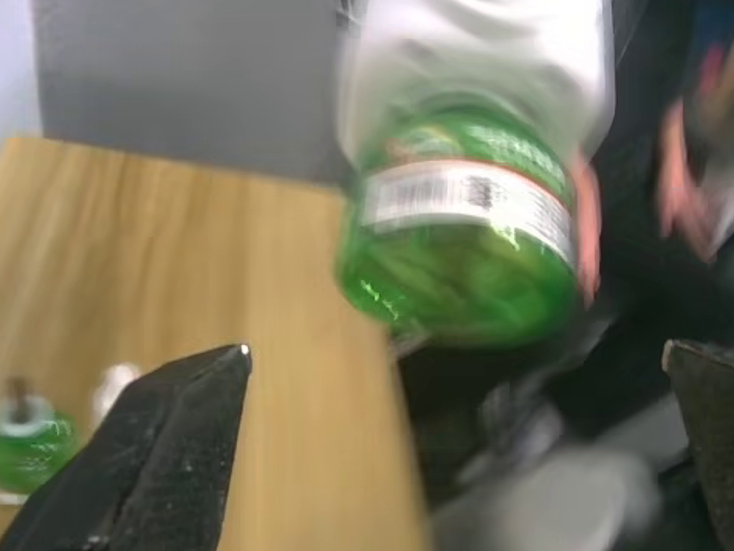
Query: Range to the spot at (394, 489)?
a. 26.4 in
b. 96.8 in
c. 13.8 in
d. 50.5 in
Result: c
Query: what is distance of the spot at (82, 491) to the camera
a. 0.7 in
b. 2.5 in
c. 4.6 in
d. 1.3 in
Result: b
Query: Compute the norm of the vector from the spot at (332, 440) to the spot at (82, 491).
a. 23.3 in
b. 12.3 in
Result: b
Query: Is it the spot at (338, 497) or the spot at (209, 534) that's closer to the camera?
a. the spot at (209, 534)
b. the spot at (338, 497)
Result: a
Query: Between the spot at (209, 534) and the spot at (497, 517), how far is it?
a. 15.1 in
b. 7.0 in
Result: a
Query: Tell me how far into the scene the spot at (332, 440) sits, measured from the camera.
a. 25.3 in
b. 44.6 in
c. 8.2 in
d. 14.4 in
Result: d
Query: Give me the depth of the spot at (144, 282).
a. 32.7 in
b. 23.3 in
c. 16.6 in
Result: c
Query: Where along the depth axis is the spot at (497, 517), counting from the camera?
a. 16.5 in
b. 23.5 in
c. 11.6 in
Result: a
